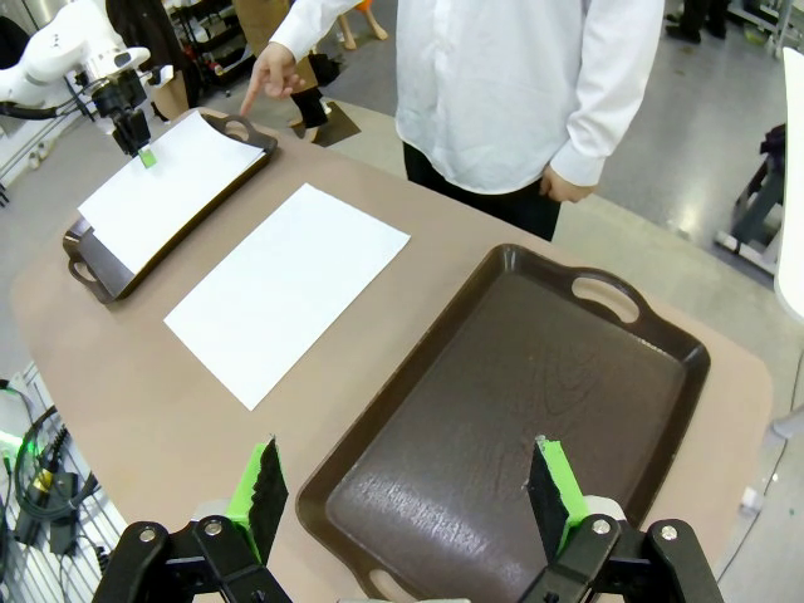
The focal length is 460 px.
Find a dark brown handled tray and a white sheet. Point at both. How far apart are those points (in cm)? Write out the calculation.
Dark brown handled tray: pixel (417, 499), depth: about 42.6 cm
White sheet: pixel (269, 300), depth: about 60.8 cm
Gap across the image: about 27.8 cm
Depth gap = 60.8 - 42.6 = 18.2 cm
Total distance = sqrt(gap across the image^2 + depth gap^2) = sqrt(27.8^2 + 18.2^2) = 33.2 cm
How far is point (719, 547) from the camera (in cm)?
31.0
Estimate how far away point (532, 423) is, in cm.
43.0
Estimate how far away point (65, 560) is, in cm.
49.4
